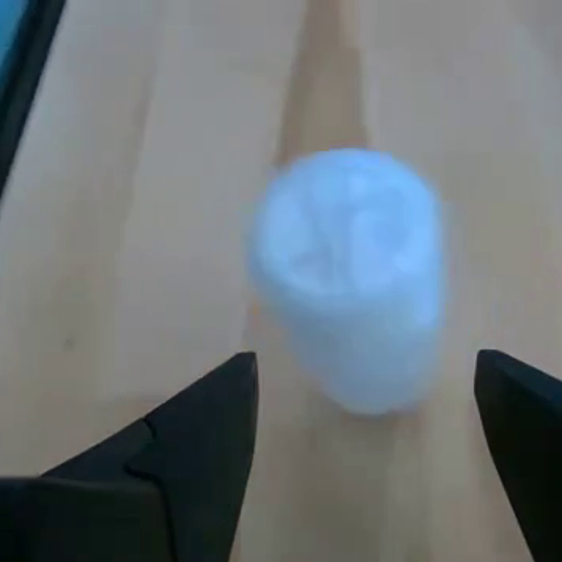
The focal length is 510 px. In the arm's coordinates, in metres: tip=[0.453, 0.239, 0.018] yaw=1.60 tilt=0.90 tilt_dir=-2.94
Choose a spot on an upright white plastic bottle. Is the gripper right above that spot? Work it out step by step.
Upright white plastic bottle: pixel (348, 276)
Where the gripper would land: (376, 370)
Offset right in the image ≈ -0.001 m
Offset up in the image ≈ 0.005 m
Image right, in the arm's axes = (cos(yaw), sin(yaw)) = (cos(1.60), sin(1.60)) = (-0.029, 1.000)
Image up, in the arm's axes = (-sin(yaw), cos(yaw)) = (-1.000, -0.029)
Move = offset right × image right + offset up × image up = -0.001 × (-0.029, 1.000) + 0.005 × (-1.000, -0.029) = (-0.005, -0.001) m
New position = tip + move = (0.453, 0.239) + (-0.005, -0.001) = (0.448, 0.238) m
Length of the move = √((-0.005)² + (-0.001)²) = 0.005 m
Lined up (within 0.02 m)? 0.005 < 0.02, so yes
